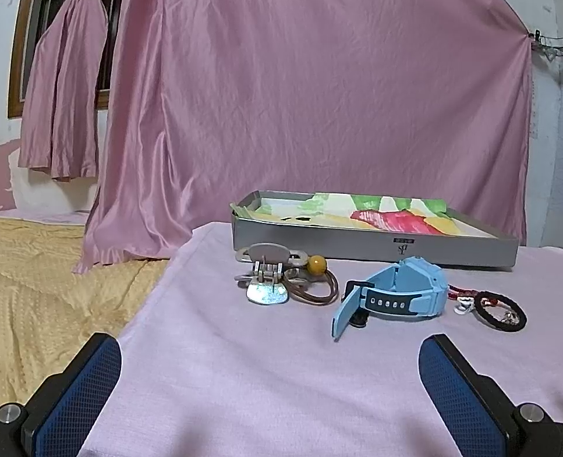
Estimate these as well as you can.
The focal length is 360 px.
distance camera the light blue watch
(Unit: cm) Format: JSON
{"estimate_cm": 26.1}
Find a shallow grey box. Give the pixel, then the depth in cm. Format: JSON
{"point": [375, 236], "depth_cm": 36.3}
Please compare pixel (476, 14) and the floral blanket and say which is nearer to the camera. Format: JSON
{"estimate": null}
Find the pink-clothed table. Give the pixel, then the depth in cm. Format: JSON
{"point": [276, 388], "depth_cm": 18.7}
Point to the amber bead. Format: JSON
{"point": [317, 263]}
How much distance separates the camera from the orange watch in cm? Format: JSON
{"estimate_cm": null}
